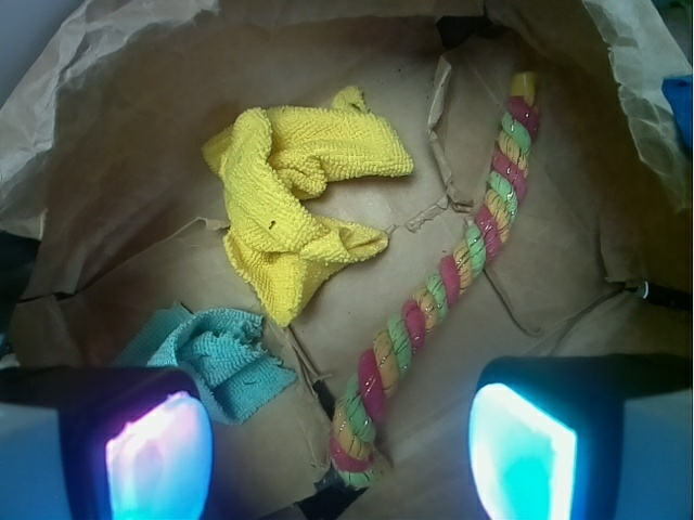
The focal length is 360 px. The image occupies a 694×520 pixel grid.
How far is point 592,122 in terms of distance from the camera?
6.21 inches

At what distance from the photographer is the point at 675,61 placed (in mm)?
79

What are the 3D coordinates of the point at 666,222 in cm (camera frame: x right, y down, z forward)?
(13.3, -1.7, 12.9)

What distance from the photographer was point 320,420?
0.17 meters

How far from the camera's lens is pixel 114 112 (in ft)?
0.42

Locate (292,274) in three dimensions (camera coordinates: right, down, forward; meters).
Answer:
(-0.016, 0.004, 0.156)

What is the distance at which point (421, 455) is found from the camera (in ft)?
0.57

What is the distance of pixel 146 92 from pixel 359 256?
0.349ft

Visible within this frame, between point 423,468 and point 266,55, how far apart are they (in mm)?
211

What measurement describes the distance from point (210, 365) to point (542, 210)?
0.573ft

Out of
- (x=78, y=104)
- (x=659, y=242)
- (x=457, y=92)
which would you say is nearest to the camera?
(x=78, y=104)

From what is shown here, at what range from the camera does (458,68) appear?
0.563 ft

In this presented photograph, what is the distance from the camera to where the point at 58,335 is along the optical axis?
147mm

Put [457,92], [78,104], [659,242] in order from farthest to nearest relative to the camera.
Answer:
1. [457,92]
2. [659,242]
3. [78,104]

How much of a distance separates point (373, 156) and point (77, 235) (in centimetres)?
13.8

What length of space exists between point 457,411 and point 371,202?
11.2 cm

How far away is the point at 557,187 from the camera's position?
0.571ft

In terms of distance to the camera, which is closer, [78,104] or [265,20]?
[78,104]

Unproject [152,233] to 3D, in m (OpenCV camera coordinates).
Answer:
(-0.090, -0.016, 0.178)

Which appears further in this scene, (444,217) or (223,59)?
(444,217)

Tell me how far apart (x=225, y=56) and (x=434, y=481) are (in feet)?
0.73

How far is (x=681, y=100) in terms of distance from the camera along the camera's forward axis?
80 mm

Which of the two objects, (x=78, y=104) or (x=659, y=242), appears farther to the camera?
(x=659, y=242)
